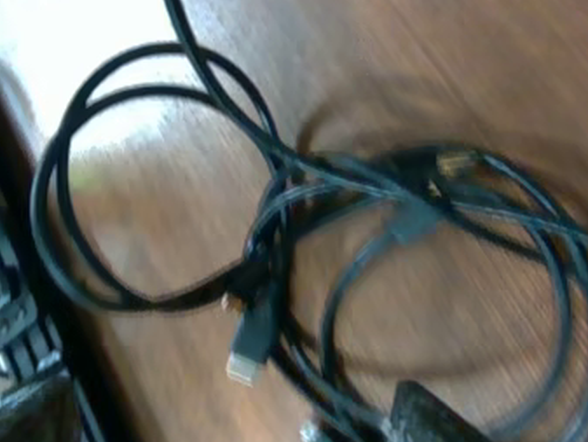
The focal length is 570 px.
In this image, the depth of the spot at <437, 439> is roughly 76 mm.
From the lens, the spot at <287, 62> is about 281 mm away.
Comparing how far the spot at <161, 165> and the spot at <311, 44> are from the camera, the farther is the spot at <161, 165>.
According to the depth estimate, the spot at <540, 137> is 234 mm from the camera.
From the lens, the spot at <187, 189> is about 310 mm away.
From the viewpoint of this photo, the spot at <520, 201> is 238 mm away.
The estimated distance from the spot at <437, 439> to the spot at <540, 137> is 186 mm.
